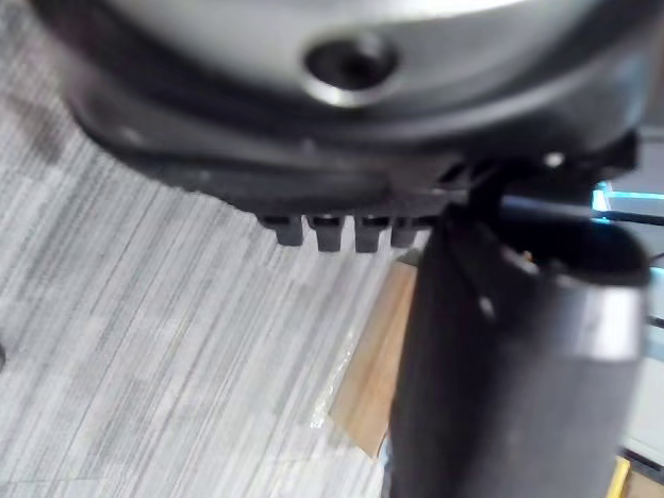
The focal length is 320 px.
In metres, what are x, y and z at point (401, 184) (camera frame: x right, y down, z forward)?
(0.013, -0.012, 0.060)

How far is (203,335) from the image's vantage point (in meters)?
0.760

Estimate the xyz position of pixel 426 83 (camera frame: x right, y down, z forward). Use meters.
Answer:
(0.014, -0.025, 0.048)

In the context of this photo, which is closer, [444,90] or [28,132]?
[444,90]

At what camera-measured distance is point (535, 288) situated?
4.4cm

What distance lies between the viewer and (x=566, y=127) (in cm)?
4.7

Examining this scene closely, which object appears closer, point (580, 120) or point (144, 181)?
point (580, 120)

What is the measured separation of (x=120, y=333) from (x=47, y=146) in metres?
0.361

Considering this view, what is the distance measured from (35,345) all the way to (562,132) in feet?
2.610

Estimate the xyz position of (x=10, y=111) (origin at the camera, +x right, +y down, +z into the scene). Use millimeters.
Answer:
(-464, -198, 478)

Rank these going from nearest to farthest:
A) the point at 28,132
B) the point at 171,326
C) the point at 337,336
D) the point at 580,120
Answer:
the point at 580,120
the point at 28,132
the point at 171,326
the point at 337,336

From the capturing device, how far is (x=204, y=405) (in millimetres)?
800

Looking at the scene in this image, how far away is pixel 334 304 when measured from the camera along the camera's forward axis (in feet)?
3.286

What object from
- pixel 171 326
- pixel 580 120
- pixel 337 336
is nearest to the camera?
pixel 580 120

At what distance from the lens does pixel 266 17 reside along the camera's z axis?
0.154 feet

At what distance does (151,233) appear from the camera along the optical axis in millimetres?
649

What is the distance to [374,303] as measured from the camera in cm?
104.5

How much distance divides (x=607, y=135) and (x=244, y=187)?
0.206 ft

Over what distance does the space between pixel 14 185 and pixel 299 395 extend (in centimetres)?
84.0

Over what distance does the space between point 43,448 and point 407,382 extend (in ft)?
2.885

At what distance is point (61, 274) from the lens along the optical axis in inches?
22.68

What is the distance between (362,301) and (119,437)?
28.78 inches

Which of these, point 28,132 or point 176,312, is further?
point 176,312
